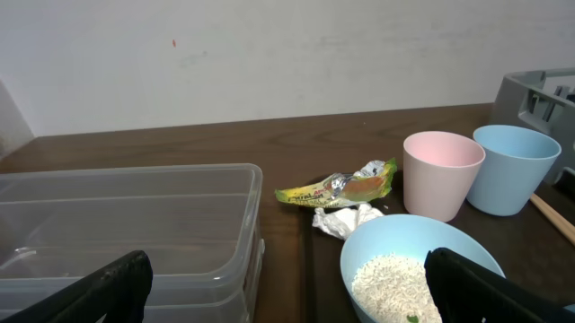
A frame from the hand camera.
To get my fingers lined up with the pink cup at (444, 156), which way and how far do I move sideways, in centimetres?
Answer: 17.3 centimetres to the right
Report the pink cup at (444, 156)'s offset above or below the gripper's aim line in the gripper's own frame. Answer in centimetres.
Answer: 6.5 centimetres down
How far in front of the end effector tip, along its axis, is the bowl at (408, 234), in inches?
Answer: 5.5 inches
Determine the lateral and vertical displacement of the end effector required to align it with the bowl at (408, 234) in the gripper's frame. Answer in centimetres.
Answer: 11.0 centimetres to the right, then 10.5 centimetres down
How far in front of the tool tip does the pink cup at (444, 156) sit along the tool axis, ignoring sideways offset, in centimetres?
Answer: 22.4 centimetres
